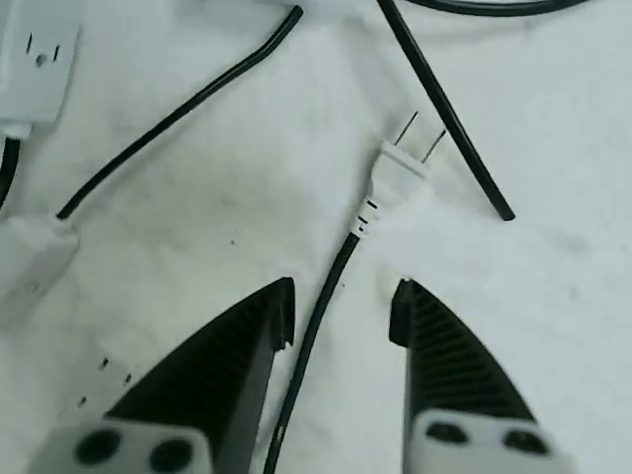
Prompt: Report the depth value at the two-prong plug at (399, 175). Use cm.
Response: 17.1 cm

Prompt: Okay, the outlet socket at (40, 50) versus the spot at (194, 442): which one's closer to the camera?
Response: the spot at (194, 442)

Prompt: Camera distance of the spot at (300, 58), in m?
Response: 0.178 m

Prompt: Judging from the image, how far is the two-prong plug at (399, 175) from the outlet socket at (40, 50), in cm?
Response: 14.8 cm

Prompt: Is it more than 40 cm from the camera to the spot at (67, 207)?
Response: nope

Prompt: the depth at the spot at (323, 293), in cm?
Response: 18.8 cm

